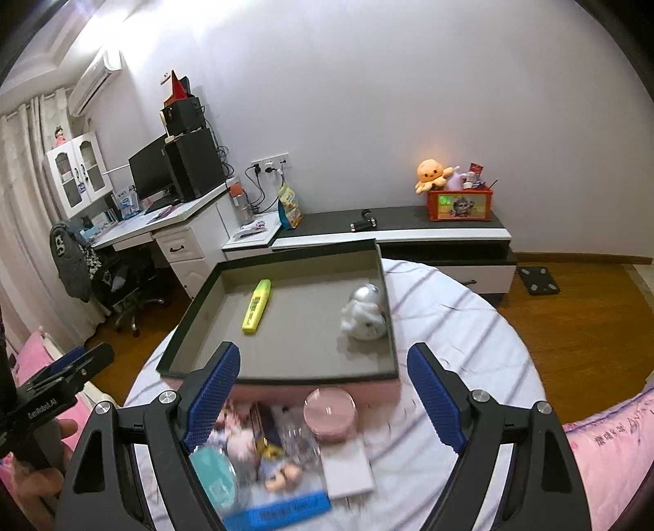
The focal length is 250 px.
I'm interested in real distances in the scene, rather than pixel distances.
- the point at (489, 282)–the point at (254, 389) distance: 120 cm
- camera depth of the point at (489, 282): 104 cm
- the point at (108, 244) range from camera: 128 cm
